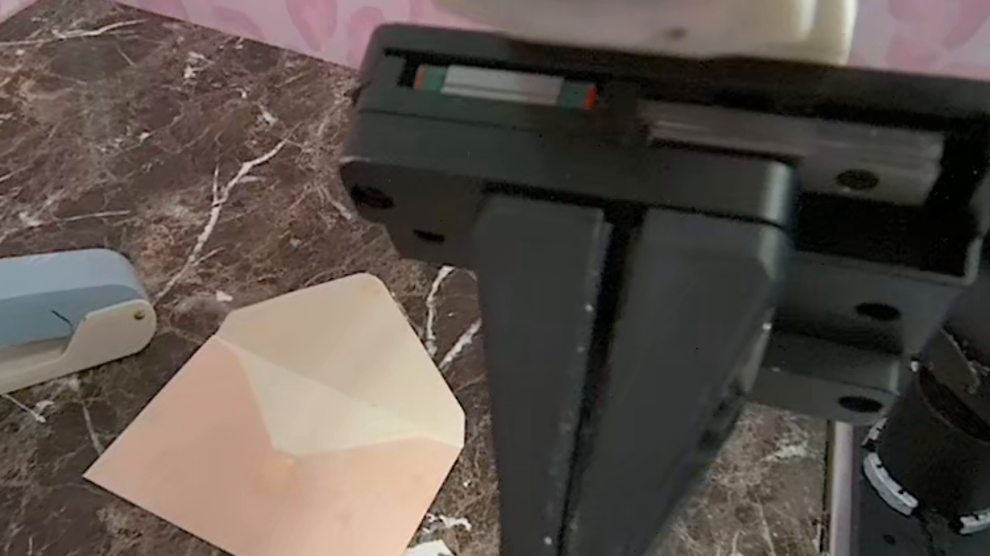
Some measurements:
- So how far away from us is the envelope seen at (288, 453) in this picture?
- 46.4 cm
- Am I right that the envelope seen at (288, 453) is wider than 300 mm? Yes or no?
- No
